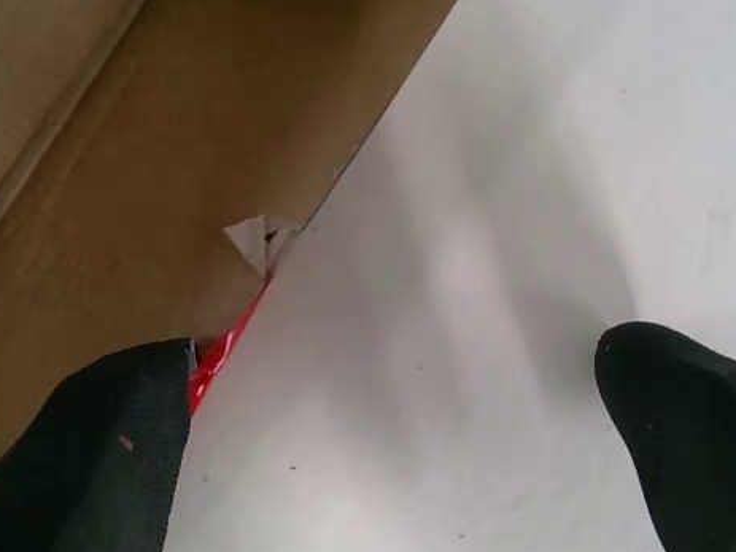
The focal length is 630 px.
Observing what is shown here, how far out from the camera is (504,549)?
0.106m

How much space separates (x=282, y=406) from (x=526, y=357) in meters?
0.045

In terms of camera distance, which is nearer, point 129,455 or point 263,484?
point 129,455

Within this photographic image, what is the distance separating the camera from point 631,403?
0.292ft

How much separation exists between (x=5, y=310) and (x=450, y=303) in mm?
88

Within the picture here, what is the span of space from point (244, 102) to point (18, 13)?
38 mm

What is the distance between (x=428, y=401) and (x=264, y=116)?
5.9cm

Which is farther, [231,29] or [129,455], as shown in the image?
[231,29]

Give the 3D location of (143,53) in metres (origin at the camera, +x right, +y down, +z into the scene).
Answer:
(-0.045, -0.045, 0.128)

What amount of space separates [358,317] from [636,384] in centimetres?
4.8

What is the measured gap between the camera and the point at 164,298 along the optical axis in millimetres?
114

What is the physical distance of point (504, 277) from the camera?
0.366ft

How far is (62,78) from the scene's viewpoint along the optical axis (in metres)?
0.122

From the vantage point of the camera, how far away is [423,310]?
0.113m

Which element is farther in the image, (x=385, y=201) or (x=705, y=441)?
(x=385, y=201)

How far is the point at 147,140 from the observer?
12.4cm

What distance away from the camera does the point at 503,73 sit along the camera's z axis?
0.117m

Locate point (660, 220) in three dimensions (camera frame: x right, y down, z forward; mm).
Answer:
(51, -10, 110)

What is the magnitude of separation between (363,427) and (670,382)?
5.2cm

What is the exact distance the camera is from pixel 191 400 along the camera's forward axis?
99 millimetres

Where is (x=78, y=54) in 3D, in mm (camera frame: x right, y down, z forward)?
(-55, -42, 122)
